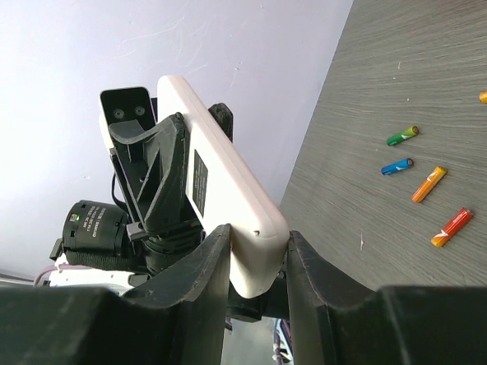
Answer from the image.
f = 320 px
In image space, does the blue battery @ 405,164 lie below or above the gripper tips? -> Above.
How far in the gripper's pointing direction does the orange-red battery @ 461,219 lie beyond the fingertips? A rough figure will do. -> Approximately 8 cm.
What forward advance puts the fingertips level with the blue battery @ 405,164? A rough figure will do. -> Approximately 17 cm.
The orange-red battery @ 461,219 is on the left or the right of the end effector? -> Right.
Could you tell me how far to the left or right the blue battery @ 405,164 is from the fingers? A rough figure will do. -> 16 cm to the right.
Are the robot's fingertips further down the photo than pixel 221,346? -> No.
